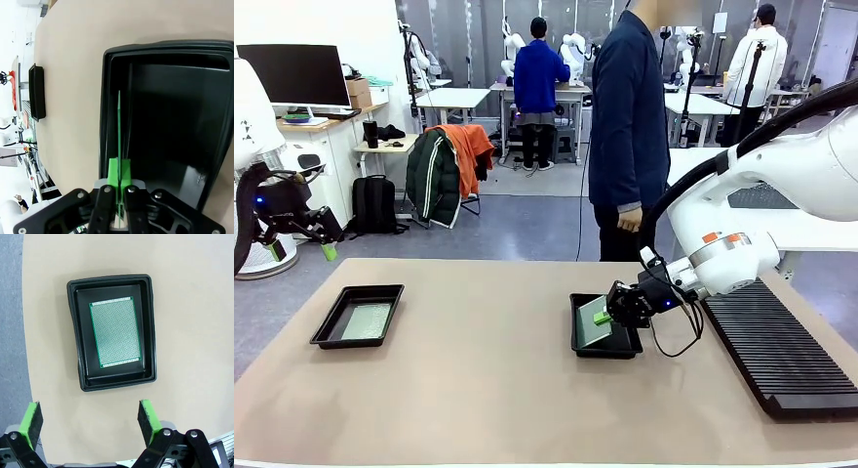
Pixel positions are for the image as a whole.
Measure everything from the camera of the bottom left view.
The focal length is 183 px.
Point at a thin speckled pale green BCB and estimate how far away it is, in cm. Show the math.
Location: (114, 331)
Endpoints: (110, 299), (121, 364)
Size in pixels = sqrt((121 - 110)**2 + (364 - 299)**2) = 66 px
True size ~ 12.0 cm
Distance from the camera = focal length * true size / size in pixels = 183 * 12.0 / 66 = 33.3 cm
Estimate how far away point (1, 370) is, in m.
1.233
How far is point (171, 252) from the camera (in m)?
0.299
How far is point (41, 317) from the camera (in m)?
0.316
